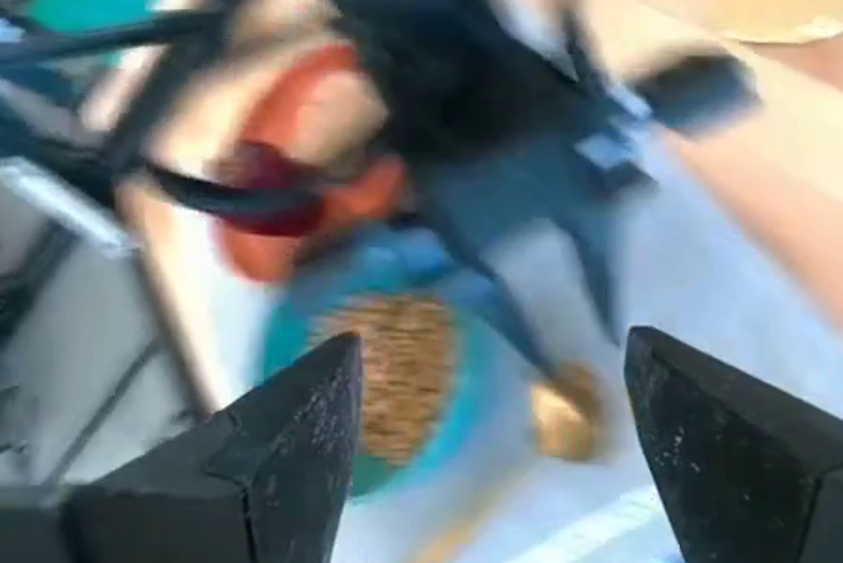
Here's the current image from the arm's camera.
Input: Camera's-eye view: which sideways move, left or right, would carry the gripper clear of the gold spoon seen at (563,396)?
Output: Left.
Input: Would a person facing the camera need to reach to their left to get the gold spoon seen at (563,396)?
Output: Yes.
